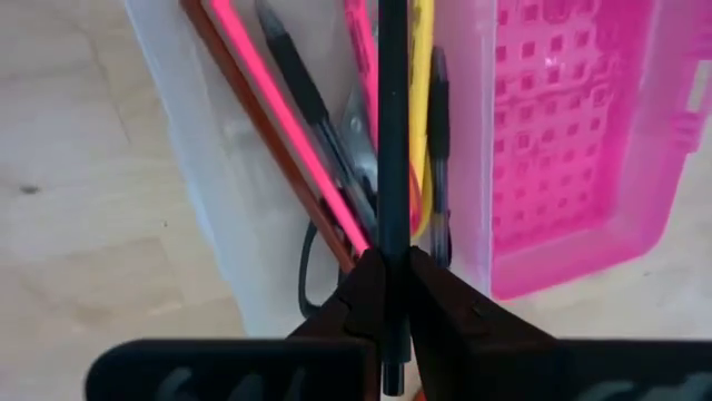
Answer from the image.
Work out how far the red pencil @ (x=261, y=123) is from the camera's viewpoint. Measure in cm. 16.1
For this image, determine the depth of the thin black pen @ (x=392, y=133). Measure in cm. 10.2
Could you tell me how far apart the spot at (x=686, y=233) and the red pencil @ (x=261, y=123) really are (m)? 0.340
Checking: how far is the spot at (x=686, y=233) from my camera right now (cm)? 29.0
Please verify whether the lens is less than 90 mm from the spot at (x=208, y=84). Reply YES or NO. NO.
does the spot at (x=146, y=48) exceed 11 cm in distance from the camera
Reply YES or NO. YES.
